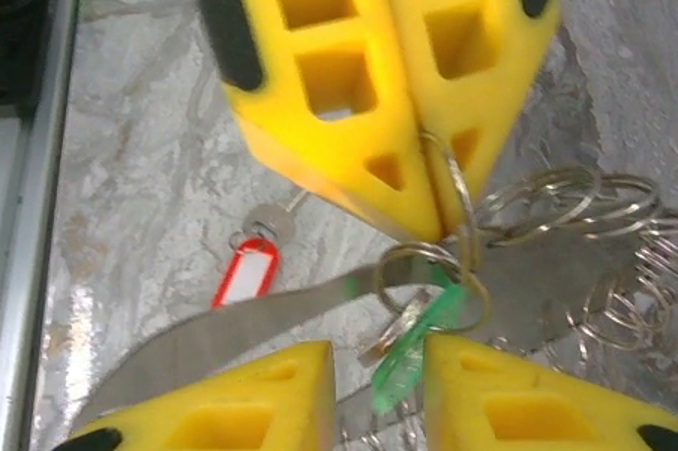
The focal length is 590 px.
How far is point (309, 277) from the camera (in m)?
0.291
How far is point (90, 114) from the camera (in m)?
0.337
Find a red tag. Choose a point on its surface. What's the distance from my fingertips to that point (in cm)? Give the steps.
Where the fingertips would meet: pixel (380, 366), depth ≈ 9.3 cm
Red tag: pixel (249, 274), depth ≈ 28.4 cm
Ahead = object depth - fingertip depth = 28.4 - 9.3 = 19.1 cm
Right of the fingertips ≈ -6.1 cm
Down from the fingertips ≈ 2.8 cm
Straight-line distance = sqrt(ahead^2 + right^2 + down^2) = sqrt(19.1^2 + (-6.1)^2 + 2.8^2) = 20.2 cm
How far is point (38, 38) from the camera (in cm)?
35.6
